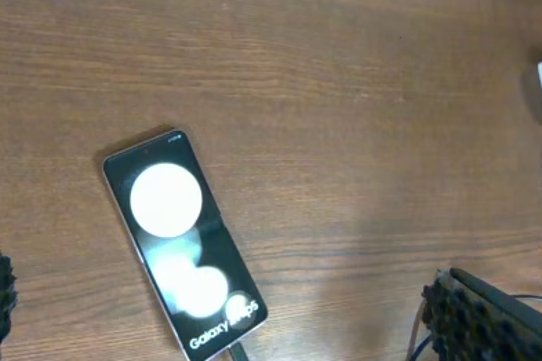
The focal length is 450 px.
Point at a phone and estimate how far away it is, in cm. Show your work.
Location: (188, 251)
Endpoints: (139, 145), (231, 344)
Size in pixels = sqrt((231 - 139)^2 + (344 - 145)^2) = 219 px
Actual size ≈ 16.4 cm
Distance = focal length * actual size / size in pixels = 450 * 16.4 / 219 = 33.7 cm
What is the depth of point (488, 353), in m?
0.080
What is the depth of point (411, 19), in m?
0.498
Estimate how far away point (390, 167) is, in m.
0.443
